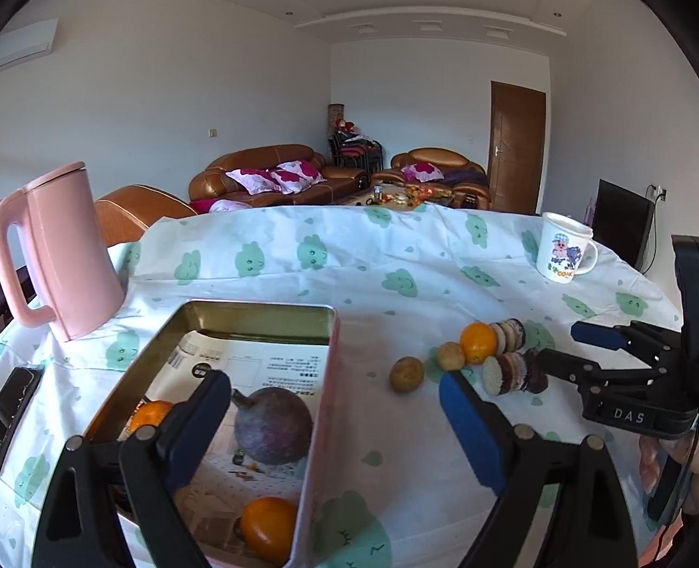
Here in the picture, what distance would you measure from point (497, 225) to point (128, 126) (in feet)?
8.56

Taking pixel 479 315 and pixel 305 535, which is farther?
pixel 479 315

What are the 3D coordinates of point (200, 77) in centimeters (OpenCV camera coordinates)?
(-143.0, -208.6, 197.1)

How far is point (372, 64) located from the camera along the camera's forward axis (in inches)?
140.43

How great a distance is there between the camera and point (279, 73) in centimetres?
290.1

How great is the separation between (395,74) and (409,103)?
56.3 centimetres

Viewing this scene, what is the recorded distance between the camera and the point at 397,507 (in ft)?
0.42

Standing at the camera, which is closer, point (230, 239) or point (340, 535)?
point (340, 535)

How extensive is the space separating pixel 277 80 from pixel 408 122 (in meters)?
2.04

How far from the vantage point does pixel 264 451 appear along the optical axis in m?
0.13

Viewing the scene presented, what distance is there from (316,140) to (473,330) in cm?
439.6

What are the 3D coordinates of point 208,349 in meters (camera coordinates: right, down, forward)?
(-0.135, 0.062, 0.243)

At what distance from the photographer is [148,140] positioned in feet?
5.75

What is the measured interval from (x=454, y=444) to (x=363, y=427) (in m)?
0.07

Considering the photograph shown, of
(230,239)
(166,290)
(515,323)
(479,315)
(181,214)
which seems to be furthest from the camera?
(181,214)

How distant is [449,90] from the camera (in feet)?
11.08

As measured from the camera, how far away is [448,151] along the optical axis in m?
3.58

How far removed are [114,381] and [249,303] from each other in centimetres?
16.1

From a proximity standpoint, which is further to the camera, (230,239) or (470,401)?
(230,239)

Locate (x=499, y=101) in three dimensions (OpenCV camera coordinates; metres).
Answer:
(2.289, -2.749, 3.171)

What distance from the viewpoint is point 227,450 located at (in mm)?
157

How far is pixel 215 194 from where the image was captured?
221.2 centimetres

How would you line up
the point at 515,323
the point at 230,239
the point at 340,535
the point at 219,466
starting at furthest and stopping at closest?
the point at 230,239 → the point at 515,323 → the point at 219,466 → the point at 340,535
